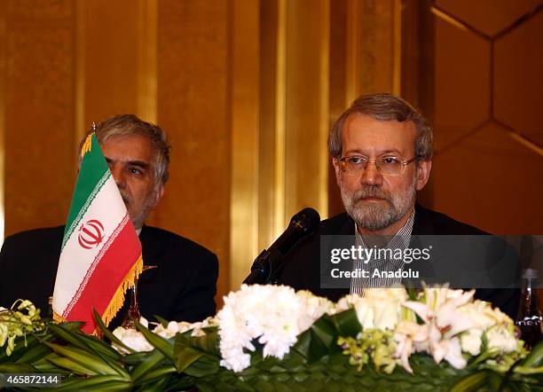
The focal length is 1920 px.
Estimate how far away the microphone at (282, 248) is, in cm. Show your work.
Edge pixels: (312, 207), (251, 285)
True span across the line of sight: about 17.9 cm
Span in pixels = sqrt((312 - 251)^2 + (285 - 207)^2) = 99 px
Depth = focal length * true span / span in pixels = 1920 * 17.9 / 99 = 347.2 cm
